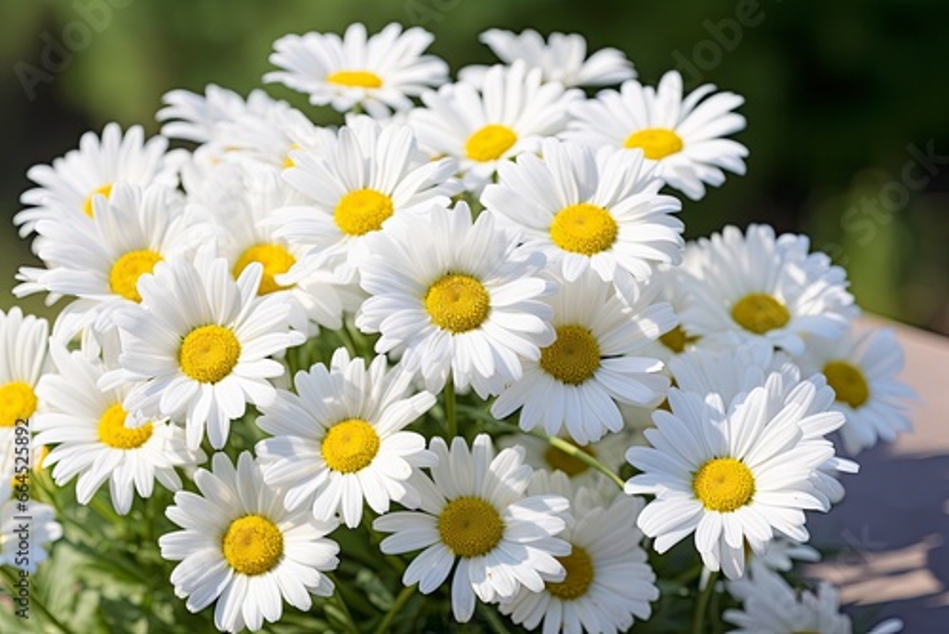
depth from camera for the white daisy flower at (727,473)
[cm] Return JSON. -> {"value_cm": 58.5}
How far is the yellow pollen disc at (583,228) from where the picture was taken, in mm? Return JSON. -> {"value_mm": 604}
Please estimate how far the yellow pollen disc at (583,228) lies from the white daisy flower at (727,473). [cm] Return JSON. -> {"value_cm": 8.4}
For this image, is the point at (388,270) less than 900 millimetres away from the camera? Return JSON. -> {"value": true}
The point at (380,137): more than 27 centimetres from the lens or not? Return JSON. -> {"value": true}
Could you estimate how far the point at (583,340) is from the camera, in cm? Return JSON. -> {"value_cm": 60.2}
